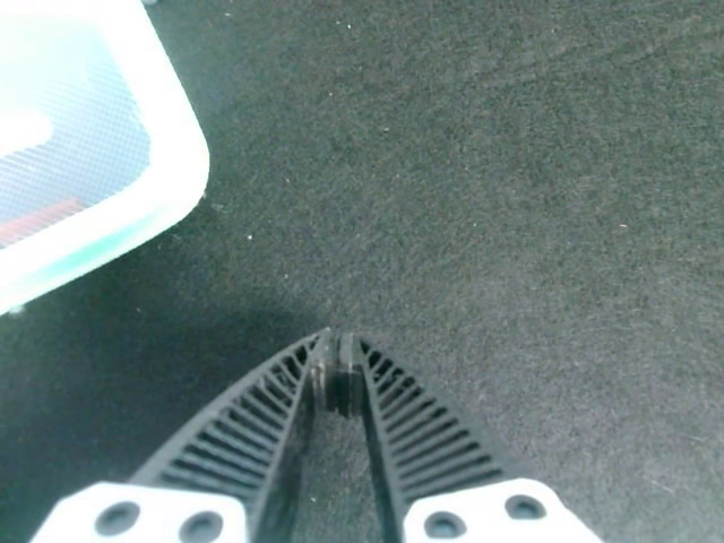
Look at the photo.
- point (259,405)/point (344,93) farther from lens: Point (344,93)
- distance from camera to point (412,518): 7 cm
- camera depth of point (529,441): 15 cm
